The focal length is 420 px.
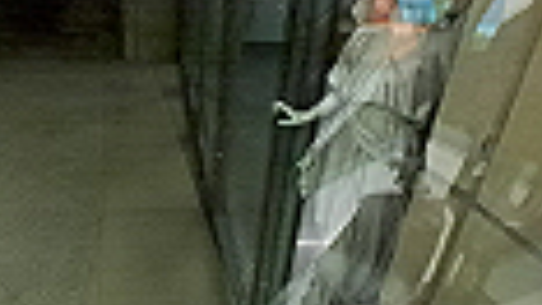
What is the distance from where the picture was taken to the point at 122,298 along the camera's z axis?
1.472 meters

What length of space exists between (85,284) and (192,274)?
1.282 ft

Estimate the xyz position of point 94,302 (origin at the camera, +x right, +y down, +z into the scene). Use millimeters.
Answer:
(-616, 527, 1436)

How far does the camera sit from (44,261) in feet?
5.173

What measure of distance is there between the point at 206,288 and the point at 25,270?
2.252 ft

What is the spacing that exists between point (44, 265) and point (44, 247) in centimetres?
10.8

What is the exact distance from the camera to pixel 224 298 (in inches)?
60.79

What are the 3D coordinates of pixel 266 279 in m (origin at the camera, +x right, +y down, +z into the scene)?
(-0.014, 0.319, 1.063)

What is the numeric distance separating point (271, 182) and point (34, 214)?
134.2 cm

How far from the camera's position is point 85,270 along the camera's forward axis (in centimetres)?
156.2

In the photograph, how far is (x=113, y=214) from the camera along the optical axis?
1872 millimetres

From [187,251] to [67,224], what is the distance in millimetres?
559

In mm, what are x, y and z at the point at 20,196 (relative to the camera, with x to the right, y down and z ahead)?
(-1188, 210, 1904)

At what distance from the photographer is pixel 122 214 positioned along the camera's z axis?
6.181 ft

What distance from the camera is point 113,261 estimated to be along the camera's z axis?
1.619 meters

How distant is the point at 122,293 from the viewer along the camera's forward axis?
149.3cm

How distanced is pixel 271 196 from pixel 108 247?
980 mm

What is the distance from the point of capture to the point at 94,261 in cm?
160.7
